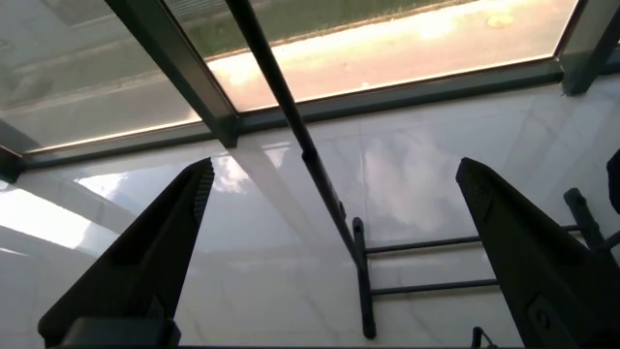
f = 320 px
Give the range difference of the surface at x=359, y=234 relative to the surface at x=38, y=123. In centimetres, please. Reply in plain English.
Looks like -57.3 centimeters.
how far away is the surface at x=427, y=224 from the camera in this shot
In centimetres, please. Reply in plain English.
About 110.0 centimeters from the camera.
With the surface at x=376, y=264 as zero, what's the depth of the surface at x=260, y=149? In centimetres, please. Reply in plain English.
Something like 30.0 centimeters.
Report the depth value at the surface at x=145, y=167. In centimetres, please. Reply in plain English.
I'd estimate 151.3 centimeters.
